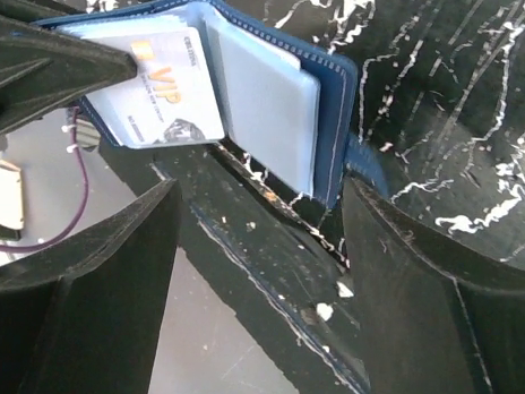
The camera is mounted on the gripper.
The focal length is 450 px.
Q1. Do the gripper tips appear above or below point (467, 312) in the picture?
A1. Above.

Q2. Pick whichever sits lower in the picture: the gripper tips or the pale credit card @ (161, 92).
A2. The gripper tips.

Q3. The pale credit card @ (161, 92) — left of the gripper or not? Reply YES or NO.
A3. YES.

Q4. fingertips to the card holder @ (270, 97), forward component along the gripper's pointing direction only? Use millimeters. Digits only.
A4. 54

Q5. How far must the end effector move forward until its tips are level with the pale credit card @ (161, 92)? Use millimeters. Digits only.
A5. 79

